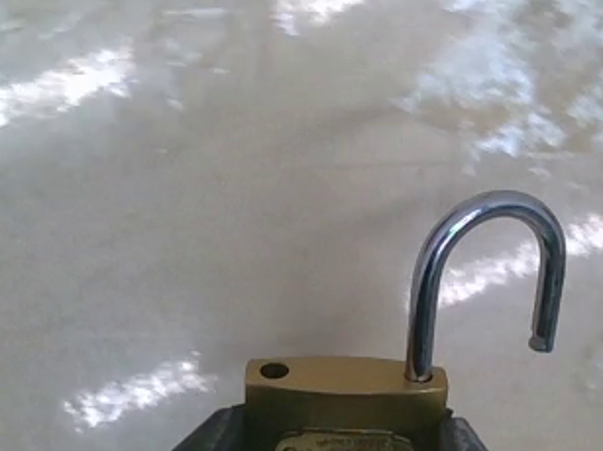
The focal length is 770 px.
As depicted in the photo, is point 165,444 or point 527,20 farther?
point 165,444

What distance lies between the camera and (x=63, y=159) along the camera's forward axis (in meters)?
0.182

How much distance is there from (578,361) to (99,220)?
0.406 feet

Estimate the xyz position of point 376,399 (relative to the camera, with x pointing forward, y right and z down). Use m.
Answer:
(0.135, 0.013, 0.031)

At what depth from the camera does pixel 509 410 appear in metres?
0.193

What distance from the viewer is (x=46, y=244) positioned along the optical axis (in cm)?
18.6

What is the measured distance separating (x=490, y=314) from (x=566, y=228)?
29 mm

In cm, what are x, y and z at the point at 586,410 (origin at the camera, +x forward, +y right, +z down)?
(19.3, 7.5, 4.9)

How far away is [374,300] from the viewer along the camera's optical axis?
7.39 inches

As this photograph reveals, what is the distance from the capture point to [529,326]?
18.9cm

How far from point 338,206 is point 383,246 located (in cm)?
1.5

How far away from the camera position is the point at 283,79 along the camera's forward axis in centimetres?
17.8

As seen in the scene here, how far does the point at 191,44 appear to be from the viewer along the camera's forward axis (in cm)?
17.7

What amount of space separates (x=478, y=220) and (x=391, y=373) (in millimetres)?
33

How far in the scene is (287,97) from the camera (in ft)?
0.587

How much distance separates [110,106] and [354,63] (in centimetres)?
5.5

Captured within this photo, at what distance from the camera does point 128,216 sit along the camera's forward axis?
0.605 ft

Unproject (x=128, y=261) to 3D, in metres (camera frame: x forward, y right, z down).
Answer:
(0.186, -0.040, 0.009)

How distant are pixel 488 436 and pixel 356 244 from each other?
0.063 meters
